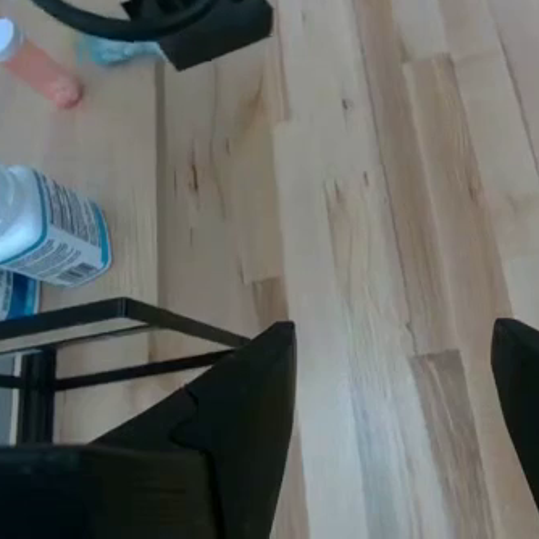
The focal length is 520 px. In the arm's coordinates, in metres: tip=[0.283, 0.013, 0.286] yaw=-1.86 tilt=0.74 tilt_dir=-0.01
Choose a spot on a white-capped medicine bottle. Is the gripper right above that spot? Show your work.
White-capped medicine bottle: pixel (34, 226)
Where the gripper would land: (459, 418)
Offset right in the picture ~ -0.193 m
Offset up in the picture ~ 0.083 m
Picture right, in the arm's axes = (cos(yaw), sin(yaw)) = (cos(-1.86), sin(-1.86)) = (-0.285, -0.958)
Picture up, in the arm's axes = (-sin(yaw), cos(yaw)) = (0.958, -0.285)
Move = offset right * picture right + offset up * picture up = -0.193 * (-0.285, -0.958) + 0.083 * (0.958, -0.285) = (0.135, 0.161) m
Target = tip + move = (0.283, 0.013) + (0.135, 0.161) = (0.418, 0.174) m
Length of the move = sqrt(0.135**2 + 0.161**2) = 0.210 m
Lined up (within 0.02 m)? 0.210 >= 0.02, so no
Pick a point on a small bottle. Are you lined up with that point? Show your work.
Small bottle: pixel (5, 45)
Where the gripper would land: (459, 418)
Offset right in the picture ~ -0.237 m
Offset up in the picture ~ 0.201 m
Picture right, in the arm's axes = (cos(yaw), sin(yaw)) = (cos(-1.86), sin(-1.86)) = (-0.285, -0.958)
Picture up, in the arm's axes = (-sin(yaw), cos(yaw)) = (0.958, -0.285)
Move = offset right * picture right + offset up * picture up = -0.237 * (-0.285, -0.958) + 0.201 * (0.958, -0.285) = (0.260, 0.170) m
Target = tip + move = (0.283, 0.013) + (0.260, 0.170) = (0.543, 0.183) m
Length of the move = sqrt(0.260**2 + 0.170**2) = 0.311 m
Lined up (within 0.02 m)? 0.311 >= 0.02, so no
